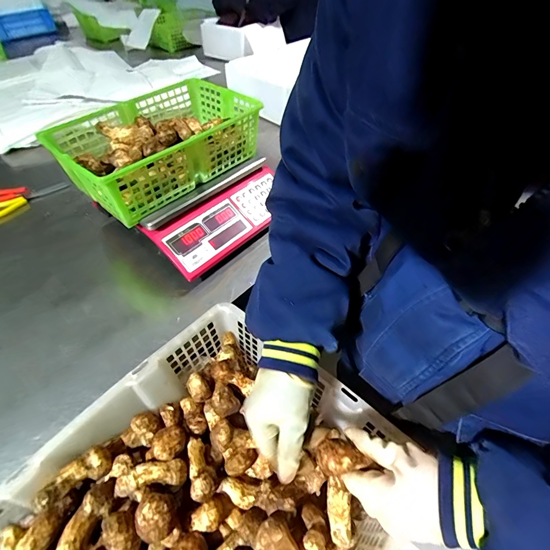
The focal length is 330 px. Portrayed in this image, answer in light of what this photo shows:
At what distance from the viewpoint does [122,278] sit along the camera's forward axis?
0.593 meters

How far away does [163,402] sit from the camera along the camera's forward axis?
1.597 feet

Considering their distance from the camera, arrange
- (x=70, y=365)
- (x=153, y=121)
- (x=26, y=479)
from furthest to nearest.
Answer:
(x=153, y=121)
(x=70, y=365)
(x=26, y=479)

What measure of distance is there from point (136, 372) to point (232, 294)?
0.677 ft

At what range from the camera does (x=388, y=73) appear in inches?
7.52

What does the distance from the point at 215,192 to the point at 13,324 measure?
0.402 m

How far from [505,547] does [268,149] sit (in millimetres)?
965

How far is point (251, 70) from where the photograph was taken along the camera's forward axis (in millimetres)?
1106

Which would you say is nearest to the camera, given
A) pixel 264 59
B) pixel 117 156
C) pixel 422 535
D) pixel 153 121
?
pixel 422 535

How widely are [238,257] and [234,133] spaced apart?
229mm

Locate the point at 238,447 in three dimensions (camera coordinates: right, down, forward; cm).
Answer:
(-4.9, 22.8, 43.0)

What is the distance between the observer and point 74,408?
0.447 meters

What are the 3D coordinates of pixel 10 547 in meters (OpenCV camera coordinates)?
(-0.288, 0.296, 0.354)

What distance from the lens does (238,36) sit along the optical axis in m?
1.221

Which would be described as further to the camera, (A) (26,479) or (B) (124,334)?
(B) (124,334)

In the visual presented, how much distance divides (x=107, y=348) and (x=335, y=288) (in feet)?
1.224

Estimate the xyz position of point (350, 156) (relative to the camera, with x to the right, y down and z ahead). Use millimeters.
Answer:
(57, -90, 246)

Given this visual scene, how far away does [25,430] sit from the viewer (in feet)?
1.395

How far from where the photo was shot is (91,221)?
688mm

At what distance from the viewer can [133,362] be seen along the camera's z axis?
19.42 inches

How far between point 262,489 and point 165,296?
1.093ft

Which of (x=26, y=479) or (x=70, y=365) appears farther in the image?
(x=70, y=365)

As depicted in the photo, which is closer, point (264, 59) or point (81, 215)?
point (81, 215)
